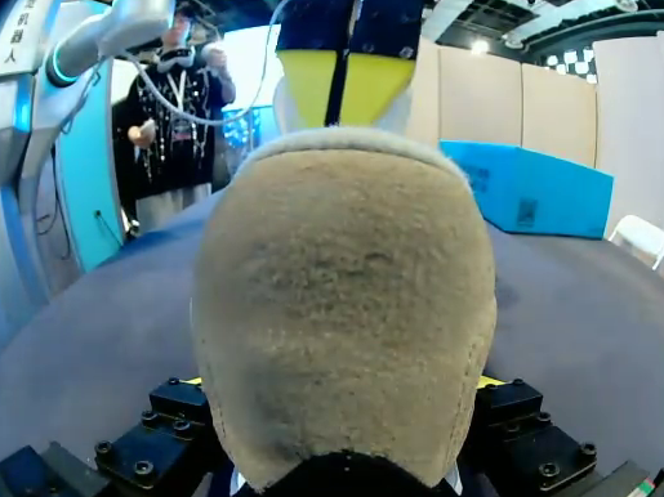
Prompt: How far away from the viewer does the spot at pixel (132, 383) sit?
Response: It's roughly 12.6 cm from the lens.

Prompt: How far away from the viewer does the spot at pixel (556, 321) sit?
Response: It's roughly 16.6 cm from the lens.

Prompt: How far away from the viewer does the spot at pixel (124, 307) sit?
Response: It's roughly 20.7 cm from the lens.

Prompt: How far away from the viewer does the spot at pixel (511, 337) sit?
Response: It's roughly 15.8 cm from the lens.

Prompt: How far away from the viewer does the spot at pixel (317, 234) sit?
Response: It's roughly 4.7 cm from the lens.

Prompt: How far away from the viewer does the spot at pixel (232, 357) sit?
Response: It's roughly 5.1 cm from the lens.

